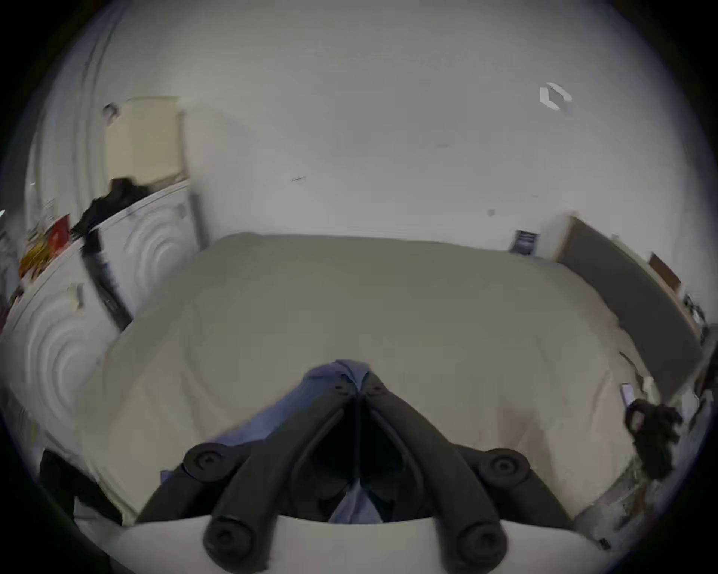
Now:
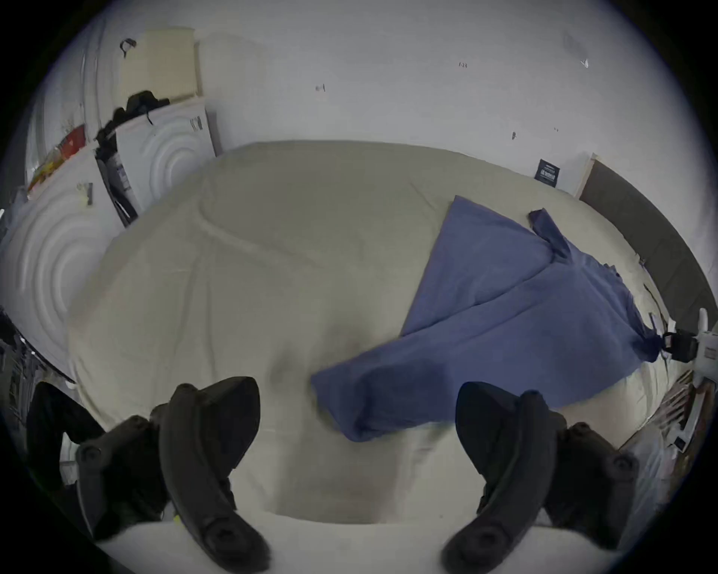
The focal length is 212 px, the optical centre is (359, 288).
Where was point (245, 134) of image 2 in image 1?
[229, 221]
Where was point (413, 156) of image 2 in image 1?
[389, 265]
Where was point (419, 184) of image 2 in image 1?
[389, 324]
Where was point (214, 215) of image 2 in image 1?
[207, 365]
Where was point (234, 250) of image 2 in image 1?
[233, 419]
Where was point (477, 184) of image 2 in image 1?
[449, 301]
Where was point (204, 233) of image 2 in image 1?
[203, 388]
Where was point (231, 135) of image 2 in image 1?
[216, 220]
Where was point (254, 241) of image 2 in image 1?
[247, 412]
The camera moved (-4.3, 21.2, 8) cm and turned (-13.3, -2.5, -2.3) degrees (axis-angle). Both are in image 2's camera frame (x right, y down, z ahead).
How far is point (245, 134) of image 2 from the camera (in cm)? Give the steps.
In image 1: (229, 221)
Lens distortion: too large to triangulate
Depth by eye ≈ 85.1 cm
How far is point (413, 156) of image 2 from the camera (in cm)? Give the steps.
In image 1: (389, 265)
Lens distortion: too large to triangulate
Depth by eye ≈ 64.4 cm
